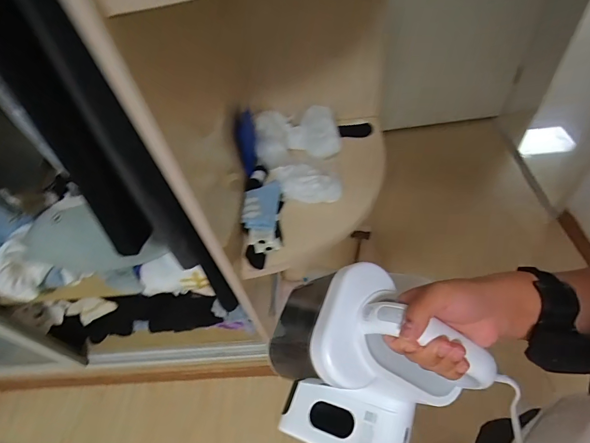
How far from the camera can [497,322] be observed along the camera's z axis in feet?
1.15

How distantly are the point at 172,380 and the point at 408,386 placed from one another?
4.340ft

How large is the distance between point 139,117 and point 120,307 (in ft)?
3.64

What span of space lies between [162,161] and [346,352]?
1.221ft

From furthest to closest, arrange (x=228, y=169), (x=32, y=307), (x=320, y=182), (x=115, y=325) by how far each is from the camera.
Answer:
(x=115, y=325) > (x=32, y=307) > (x=228, y=169) > (x=320, y=182)

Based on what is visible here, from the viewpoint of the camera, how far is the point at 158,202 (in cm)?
69.4

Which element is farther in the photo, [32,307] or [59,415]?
[59,415]

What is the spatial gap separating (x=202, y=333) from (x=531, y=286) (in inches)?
49.97

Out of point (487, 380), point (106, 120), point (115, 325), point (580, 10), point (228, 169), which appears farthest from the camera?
point (580, 10)

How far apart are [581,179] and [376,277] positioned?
166.3 cm

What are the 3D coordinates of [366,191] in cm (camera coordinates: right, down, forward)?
(19.0, -7.9, 91.7)

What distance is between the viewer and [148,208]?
0.70 metres

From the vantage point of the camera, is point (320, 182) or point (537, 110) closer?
point (320, 182)

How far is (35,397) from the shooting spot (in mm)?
1531

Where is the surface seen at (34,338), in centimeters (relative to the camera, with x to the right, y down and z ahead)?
(-86.8, 38.9, 117.9)

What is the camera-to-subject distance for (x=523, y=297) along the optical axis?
356 mm

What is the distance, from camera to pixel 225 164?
1039 mm

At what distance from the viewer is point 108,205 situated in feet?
2.28

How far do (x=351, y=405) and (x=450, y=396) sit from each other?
0.13 m

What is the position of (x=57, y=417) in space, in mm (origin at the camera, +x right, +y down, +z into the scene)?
(-989, 816, 1473)

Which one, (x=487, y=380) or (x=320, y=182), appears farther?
(x=320, y=182)

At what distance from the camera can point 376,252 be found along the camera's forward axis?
6.751ft

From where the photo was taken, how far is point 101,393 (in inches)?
58.84
